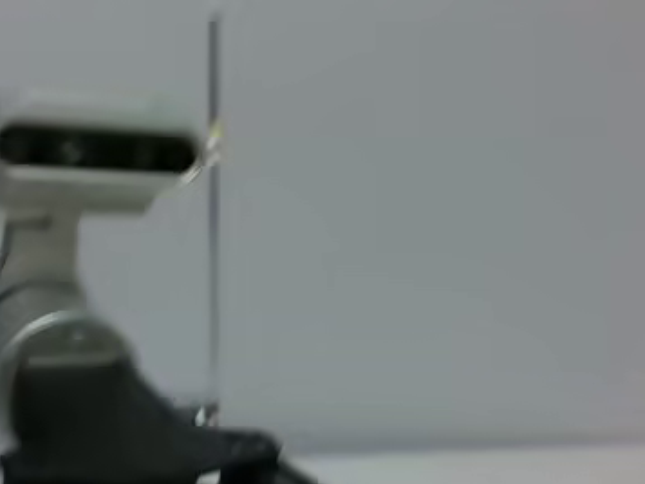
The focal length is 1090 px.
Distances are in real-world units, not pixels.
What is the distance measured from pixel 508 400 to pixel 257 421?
192 mm

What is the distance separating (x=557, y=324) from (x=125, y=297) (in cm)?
32.4

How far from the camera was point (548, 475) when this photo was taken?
0.742 m

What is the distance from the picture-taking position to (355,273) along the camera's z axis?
817 mm

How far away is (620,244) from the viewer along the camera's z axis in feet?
2.716

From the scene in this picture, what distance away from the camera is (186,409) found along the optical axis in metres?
0.819

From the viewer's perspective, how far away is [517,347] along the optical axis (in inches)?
32.93

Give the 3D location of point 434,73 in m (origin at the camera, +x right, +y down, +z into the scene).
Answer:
(0.081, -0.122, 0.794)

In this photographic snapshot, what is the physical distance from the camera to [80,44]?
2.521 ft

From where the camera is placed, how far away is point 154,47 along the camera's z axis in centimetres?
77.5

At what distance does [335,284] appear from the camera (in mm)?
817

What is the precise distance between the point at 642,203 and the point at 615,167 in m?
0.034

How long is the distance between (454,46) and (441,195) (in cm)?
10.9

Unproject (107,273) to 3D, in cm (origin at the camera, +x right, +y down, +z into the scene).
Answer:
(-15.8, 2.3, 80.0)

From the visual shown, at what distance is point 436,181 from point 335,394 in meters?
0.178

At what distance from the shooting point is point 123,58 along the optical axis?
0.774 m

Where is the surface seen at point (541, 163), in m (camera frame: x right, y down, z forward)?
(0.160, -0.058, 0.812)

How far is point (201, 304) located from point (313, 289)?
0.084 meters
